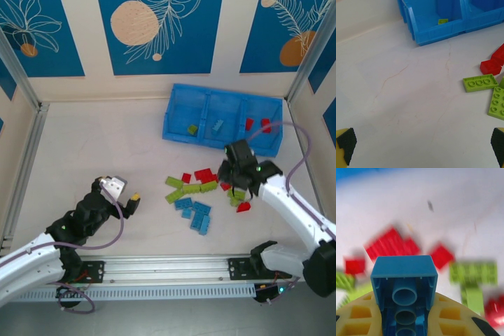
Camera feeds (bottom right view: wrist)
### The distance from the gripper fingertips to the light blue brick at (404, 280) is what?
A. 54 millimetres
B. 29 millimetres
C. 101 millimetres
B. 29 millimetres

